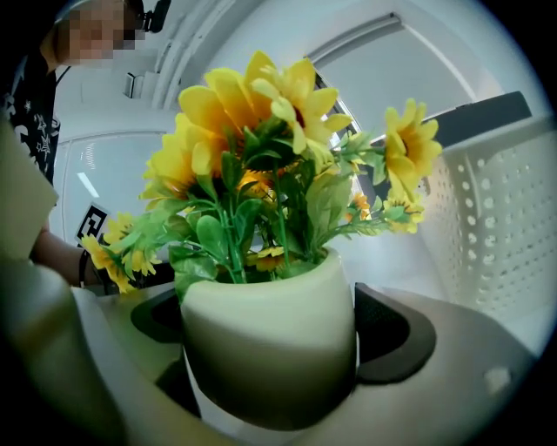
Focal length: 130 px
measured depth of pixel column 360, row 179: 59.9 centimetres
